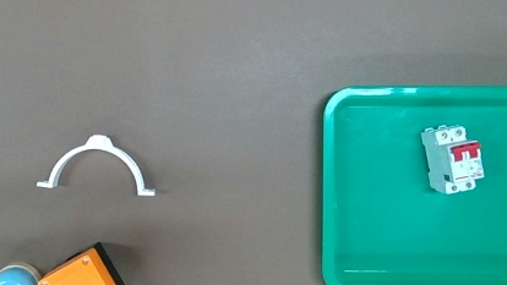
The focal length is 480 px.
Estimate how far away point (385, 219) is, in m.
0.61
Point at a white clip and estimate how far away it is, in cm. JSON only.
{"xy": [98, 142], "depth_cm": 60.6}
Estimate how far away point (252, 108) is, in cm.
61.2
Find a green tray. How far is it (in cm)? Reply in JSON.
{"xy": [506, 237], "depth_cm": 60.4}
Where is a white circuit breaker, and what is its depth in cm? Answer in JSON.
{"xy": [454, 160], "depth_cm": 54.1}
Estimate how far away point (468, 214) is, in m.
0.61
